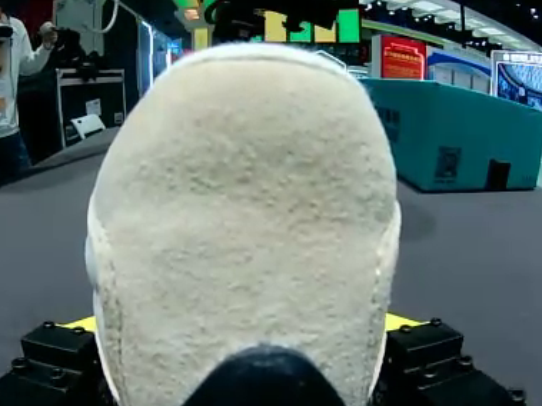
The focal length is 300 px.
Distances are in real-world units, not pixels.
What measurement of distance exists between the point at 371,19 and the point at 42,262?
26.903 feet

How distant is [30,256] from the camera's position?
18.5 centimetres

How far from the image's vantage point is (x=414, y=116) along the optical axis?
0.36 m

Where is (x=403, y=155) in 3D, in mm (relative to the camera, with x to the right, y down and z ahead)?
(188, -66, 395)

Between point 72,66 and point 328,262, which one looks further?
point 72,66

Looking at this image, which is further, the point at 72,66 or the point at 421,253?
the point at 72,66

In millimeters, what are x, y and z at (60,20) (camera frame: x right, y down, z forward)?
(-3384, -3045, 3420)

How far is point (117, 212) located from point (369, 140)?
5.8cm

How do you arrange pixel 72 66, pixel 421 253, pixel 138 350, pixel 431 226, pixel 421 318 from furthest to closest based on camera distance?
pixel 72 66 → pixel 431 226 → pixel 421 253 → pixel 421 318 → pixel 138 350

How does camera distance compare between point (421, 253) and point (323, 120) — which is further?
point (421, 253)

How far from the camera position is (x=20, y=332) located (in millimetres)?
116

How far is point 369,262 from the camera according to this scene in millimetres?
64

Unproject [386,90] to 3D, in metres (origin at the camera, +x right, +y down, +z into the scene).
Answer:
(0.182, -0.172, 0.423)

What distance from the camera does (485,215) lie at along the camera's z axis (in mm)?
293

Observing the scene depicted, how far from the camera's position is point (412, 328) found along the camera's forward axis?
0.08 metres

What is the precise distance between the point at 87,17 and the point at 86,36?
41.8cm

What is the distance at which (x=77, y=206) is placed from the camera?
0.925ft

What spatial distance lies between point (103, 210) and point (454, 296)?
20.4cm

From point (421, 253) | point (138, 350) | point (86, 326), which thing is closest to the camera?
point (138, 350)

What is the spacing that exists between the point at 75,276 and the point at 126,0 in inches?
246.26

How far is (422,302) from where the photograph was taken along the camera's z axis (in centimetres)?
16.7

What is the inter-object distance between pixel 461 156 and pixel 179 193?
15.66 inches

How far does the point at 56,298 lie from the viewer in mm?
149
